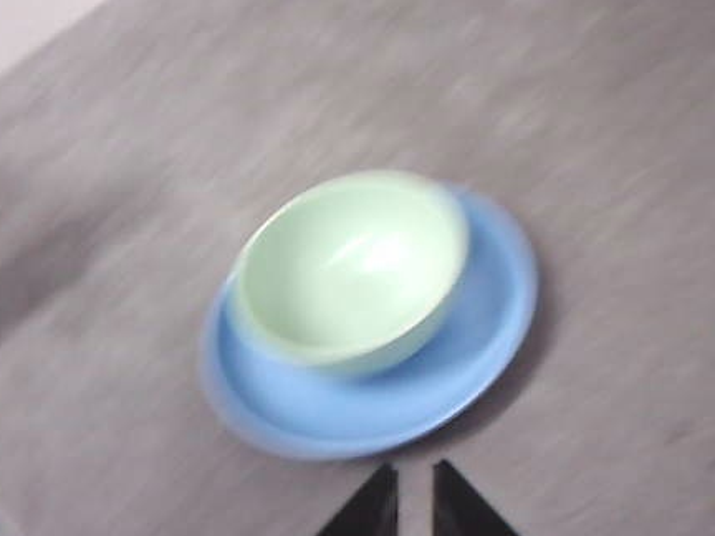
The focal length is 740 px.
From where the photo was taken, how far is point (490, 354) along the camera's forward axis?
42.6 cm

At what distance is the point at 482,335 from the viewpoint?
43.7cm

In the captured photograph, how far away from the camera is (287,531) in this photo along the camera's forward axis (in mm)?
397

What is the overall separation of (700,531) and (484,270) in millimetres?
195

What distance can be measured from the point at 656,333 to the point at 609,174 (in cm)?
13.8

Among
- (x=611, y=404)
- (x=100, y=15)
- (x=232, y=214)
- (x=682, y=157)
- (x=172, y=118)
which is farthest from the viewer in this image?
(x=100, y=15)

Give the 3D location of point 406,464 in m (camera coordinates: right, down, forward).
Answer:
(0.027, 0.108, 0.404)

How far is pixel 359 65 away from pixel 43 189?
0.292 metres

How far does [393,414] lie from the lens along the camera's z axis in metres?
0.418

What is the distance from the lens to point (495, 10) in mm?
679

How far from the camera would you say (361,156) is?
1.944 feet

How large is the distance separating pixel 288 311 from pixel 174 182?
0.217 meters

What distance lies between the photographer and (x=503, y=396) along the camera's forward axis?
415 mm

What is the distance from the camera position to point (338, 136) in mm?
616

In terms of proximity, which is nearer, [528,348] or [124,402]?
[528,348]

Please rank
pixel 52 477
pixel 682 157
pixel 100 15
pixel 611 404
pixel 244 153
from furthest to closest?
pixel 100 15
pixel 244 153
pixel 682 157
pixel 52 477
pixel 611 404

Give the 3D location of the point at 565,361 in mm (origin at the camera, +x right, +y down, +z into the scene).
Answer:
(119, 54, 419)

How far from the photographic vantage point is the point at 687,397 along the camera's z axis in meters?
0.385

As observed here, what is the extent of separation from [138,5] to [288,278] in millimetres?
516

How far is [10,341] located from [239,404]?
0.214m

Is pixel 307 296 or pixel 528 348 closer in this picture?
pixel 528 348

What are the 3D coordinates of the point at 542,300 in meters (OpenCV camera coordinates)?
(0.114, 0.020, 0.453)

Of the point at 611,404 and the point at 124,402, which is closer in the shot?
the point at 611,404
